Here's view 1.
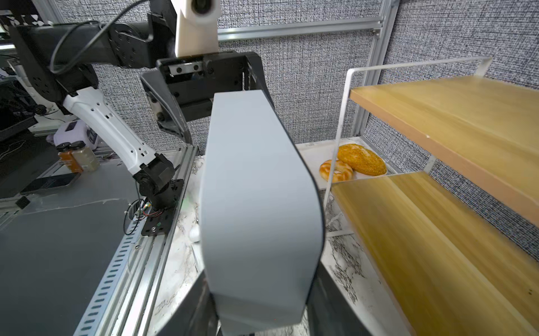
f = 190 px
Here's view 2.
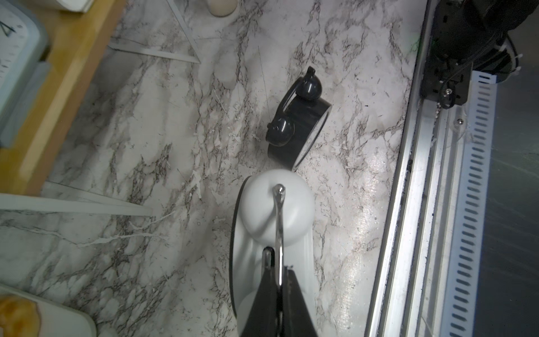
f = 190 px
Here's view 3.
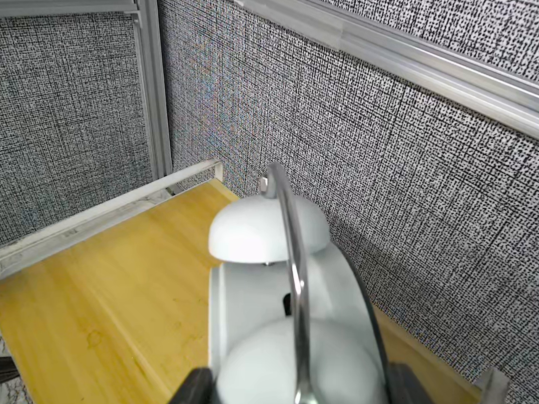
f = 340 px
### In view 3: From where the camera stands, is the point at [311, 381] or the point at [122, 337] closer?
point at [311, 381]

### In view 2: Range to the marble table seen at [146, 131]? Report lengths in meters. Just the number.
0.335

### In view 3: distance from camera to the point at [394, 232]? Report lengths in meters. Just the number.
0.450

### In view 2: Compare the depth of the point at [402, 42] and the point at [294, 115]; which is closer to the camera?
point at [294, 115]

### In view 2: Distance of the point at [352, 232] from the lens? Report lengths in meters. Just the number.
0.288

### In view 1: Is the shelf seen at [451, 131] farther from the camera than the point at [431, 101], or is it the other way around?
point at [431, 101]

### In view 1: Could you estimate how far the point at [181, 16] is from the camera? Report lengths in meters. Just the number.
0.174

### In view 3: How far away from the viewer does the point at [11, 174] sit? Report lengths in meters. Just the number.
0.715

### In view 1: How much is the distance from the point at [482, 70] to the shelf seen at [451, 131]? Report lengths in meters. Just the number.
0.210

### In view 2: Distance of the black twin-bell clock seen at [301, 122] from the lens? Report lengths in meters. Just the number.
0.219

